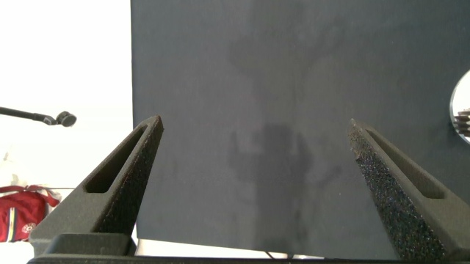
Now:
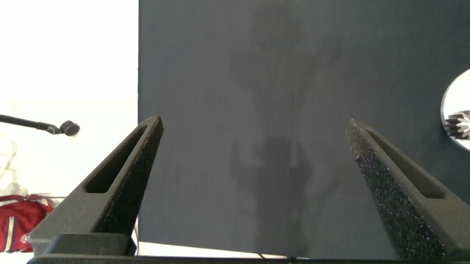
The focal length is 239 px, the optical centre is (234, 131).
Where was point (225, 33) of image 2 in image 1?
[223, 23]
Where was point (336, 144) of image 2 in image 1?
[339, 141]
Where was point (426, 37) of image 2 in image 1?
[437, 26]
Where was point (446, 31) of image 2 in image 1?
[460, 20]
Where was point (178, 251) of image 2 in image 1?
[177, 247]
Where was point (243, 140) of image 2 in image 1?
[242, 136]
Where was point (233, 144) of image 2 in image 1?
[232, 140]
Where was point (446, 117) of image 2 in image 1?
[455, 114]
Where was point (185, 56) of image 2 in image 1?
[181, 47]
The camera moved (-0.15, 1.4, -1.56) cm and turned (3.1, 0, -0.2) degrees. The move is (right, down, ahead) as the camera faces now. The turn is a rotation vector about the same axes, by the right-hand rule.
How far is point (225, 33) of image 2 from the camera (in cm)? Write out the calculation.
Match in image 1: (223, 23)
Lens distortion: small
Corrected for the turn = (223, 23) rotated by (-3.1, 0, 0.2) degrees = (224, 38)
Disparity in y = 38 - 33 = 5 px, too small to triangulate
Depth ≈ 42.0 cm
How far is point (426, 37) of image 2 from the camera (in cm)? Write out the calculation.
Match in image 1: (437, 26)
Lens distortion: small
Corrected for the turn = (437, 26) rotated by (-3.1, 0, 0.2) degrees = (433, 42)
Disparity in x = 433 - 426 = 7 px, too small to triangulate
Depth ≈ 36.7 cm
